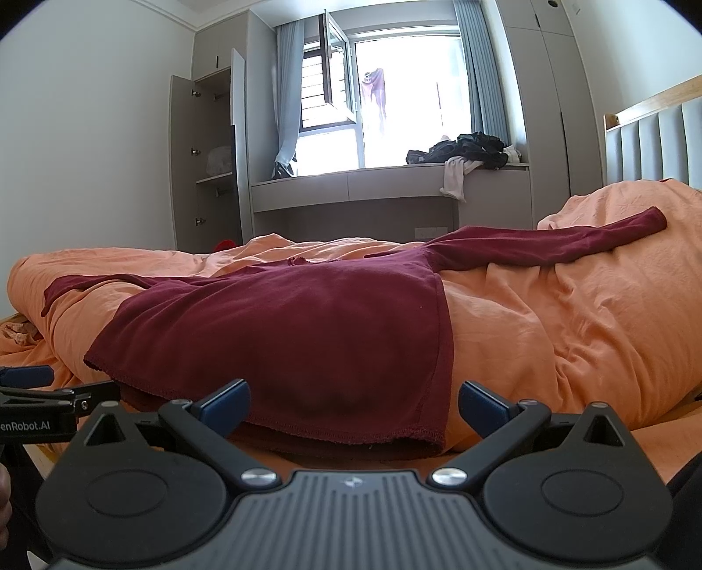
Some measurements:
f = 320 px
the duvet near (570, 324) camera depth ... 1.0 feet
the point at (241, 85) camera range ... 6.0 feet
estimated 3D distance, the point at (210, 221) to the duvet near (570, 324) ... 8.8 feet
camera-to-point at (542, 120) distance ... 5.0 feet
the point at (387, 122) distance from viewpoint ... 8.2 feet
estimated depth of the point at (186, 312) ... 0.9 feet
